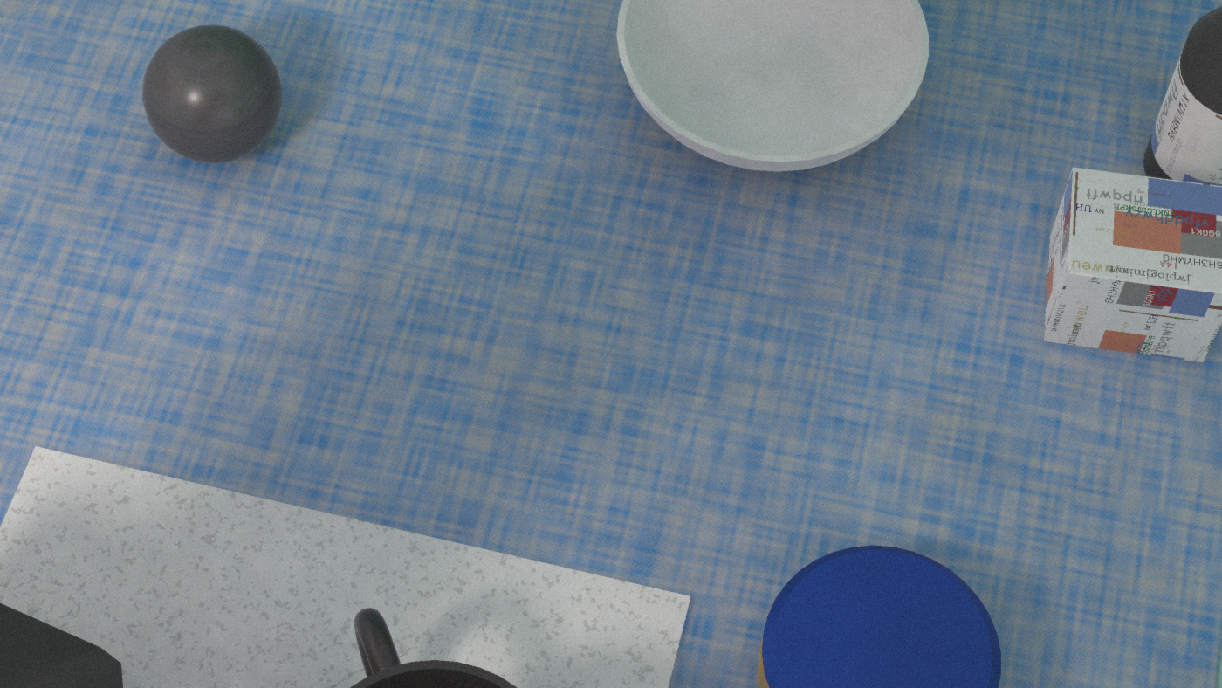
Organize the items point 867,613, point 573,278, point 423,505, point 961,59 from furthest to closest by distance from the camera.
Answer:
1. point 961,59
2. point 573,278
3. point 423,505
4. point 867,613

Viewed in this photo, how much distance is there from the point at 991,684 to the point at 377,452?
25.1cm

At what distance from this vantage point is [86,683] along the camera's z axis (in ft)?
2.251

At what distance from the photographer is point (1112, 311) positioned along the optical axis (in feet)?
2.855

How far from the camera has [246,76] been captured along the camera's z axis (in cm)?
89.7

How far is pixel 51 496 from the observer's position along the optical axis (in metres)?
0.850

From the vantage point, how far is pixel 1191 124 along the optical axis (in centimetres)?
89.0

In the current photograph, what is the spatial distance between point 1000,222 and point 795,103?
0.101 meters

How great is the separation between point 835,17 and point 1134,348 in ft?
0.653

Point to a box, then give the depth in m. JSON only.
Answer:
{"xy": [1136, 265], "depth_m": 0.855}

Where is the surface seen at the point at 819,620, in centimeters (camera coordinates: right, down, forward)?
(7.4, 9.8, 79.3)

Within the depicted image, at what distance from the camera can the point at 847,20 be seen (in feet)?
3.177

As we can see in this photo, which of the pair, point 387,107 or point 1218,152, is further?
point 387,107

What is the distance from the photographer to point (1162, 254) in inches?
33.76

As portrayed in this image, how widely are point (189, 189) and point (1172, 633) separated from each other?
43.3 cm

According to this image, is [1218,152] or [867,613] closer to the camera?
[867,613]

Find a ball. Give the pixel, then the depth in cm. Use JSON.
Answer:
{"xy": [212, 93], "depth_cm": 89.1}

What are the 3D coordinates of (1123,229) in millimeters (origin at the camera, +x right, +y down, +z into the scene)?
(199, -44, 863)

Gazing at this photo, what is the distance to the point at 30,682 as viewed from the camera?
653mm
